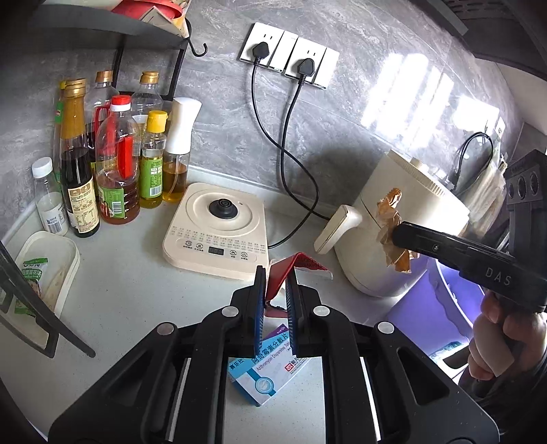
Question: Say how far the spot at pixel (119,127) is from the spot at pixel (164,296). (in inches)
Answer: 9.9 inches

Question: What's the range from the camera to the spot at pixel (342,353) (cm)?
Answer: 5.4 centimetres

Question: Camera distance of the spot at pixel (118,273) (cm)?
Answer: 23.9 centimetres

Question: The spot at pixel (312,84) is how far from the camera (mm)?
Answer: 339 millimetres

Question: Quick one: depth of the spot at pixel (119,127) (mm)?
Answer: 223 millimetres

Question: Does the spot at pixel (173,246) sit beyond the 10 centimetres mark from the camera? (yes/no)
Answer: yes

